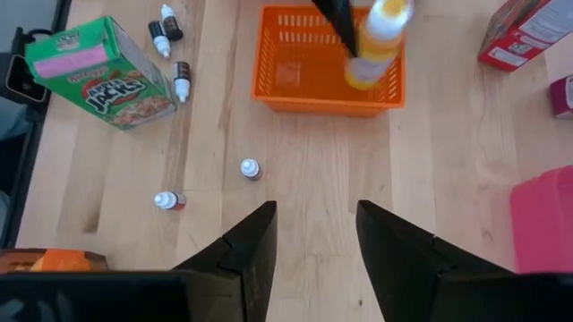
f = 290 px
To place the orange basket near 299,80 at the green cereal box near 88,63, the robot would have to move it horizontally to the left in the image.
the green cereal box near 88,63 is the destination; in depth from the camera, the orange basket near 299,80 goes closer
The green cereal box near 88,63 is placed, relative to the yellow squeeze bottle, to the left in this shot.
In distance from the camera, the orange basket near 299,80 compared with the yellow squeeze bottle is farther.
